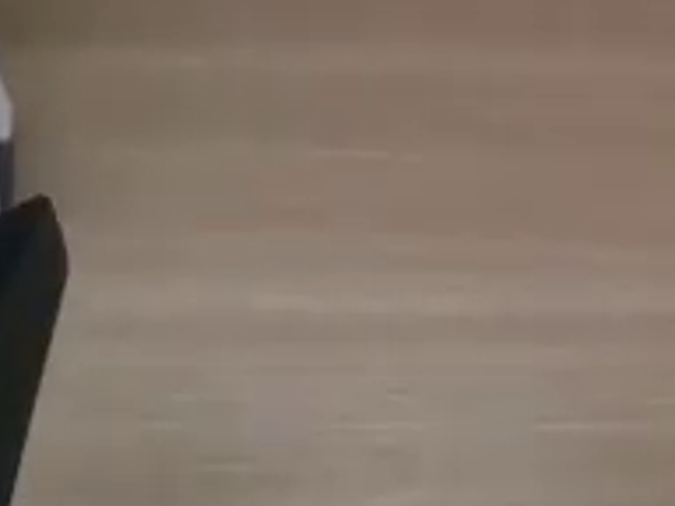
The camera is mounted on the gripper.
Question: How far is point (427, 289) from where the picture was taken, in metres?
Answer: Depth: 0.525 m.

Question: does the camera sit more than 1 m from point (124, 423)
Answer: no

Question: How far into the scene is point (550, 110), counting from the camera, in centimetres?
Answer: I'd say 57.5 cm.

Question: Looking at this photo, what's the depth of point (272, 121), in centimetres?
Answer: Around 57.1 cm.

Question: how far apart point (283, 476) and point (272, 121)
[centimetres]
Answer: About 18.0 cm, straight-line.

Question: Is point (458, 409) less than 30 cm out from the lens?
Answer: no

